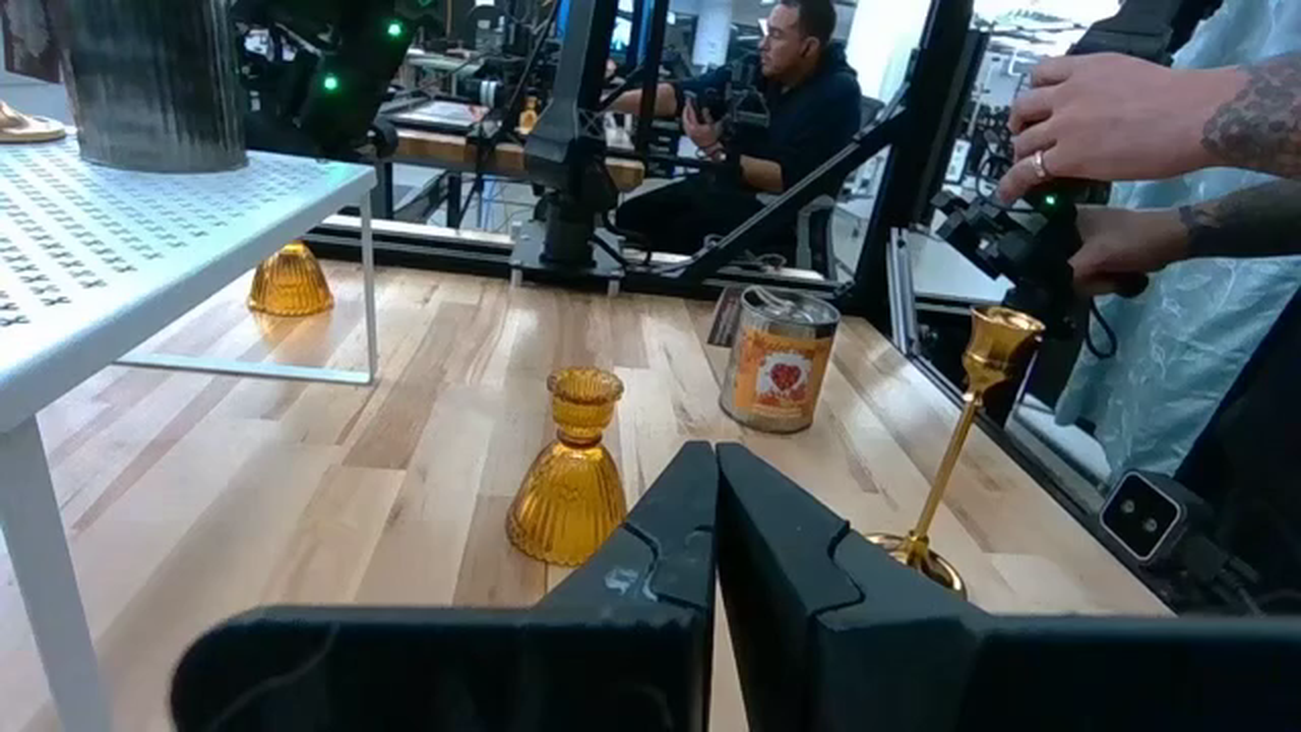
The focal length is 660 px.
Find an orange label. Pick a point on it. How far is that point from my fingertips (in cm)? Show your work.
Where the fingertips would meet: at (716, 486), depth ≈ 11.0 cm
Orange label: at (783, 362), depth ≈ 48.8 cm
Ahead = object depth - fingertip depth = 48.8 - 11.0 = 37.8 cm
Right of the fingertips ≈ 8.5 cm
Down from the fingertips ≈ -2.5 cm
Distance = sqrt(ahead^2 + right^2 + down^2) = sqrt(37.8^2 + 8.5^2 + (-2.5)^2) = 38.8 cm
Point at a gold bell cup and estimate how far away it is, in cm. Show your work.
Position in the image: (291, 287)
Opposite edges: (249, 300), (322, 271)
Apparent size = sqrt((322 - 249)^2 + (300 - 271)^2) = 79 px
Physical size ≈ 6.6 cm
Depth = focal length * physical size / apparent size = 660 * 6.6 / 79 = 55.1 cm
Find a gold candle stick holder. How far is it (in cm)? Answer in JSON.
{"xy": [1005, 328], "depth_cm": 30.0}
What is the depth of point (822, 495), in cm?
44.5
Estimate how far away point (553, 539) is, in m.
0.347
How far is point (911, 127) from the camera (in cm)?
73.4
